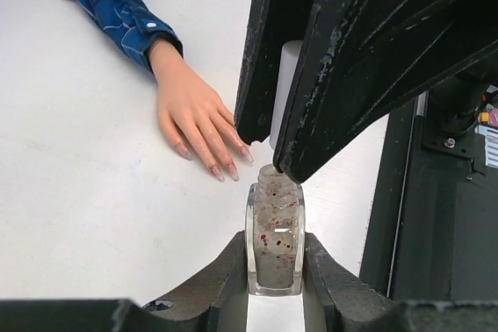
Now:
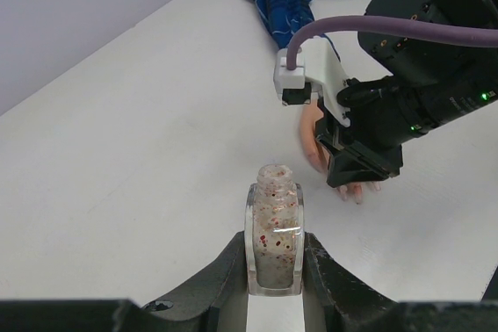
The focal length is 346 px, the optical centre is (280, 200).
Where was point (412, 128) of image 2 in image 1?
moved
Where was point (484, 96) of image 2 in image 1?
moved
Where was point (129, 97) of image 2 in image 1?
out of view
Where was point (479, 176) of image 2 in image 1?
hidden
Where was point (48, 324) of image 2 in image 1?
on the gripper
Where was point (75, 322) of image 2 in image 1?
on the gripper
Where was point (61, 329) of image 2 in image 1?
on the gripper
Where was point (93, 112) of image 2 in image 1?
out of view
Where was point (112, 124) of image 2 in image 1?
out of view
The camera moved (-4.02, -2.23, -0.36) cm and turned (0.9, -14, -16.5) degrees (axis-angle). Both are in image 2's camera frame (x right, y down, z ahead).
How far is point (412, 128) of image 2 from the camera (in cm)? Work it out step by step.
Match in image 1: it moved, so can't triangulate
Depth by eye ≈ 29.0 cm
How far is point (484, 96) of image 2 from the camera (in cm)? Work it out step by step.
Match in image 1: it moved, so can't triangulate
Depth by eye ≈ 24.3 cm
